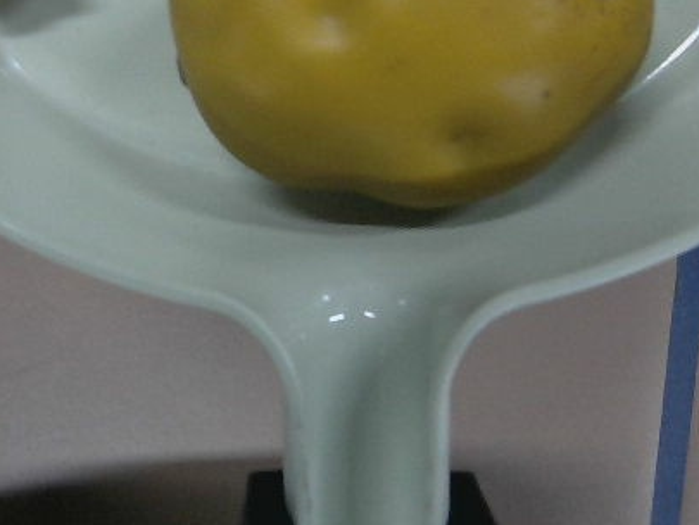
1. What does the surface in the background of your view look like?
Plain, dull pinkish-grey with a blue strip
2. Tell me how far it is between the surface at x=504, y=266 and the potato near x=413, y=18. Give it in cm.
4.8 cm.
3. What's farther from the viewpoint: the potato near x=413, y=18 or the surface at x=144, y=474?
The surface at x=144, y=474.
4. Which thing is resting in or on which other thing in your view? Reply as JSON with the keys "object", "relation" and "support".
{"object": "yellow potato-like item", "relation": "in", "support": "pale glossy dish with a handle"}
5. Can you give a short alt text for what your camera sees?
Yellow potato-like item in a pale, handled dish
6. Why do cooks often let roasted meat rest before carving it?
Resting helps the meat hold on to more of its juices when it is cut.
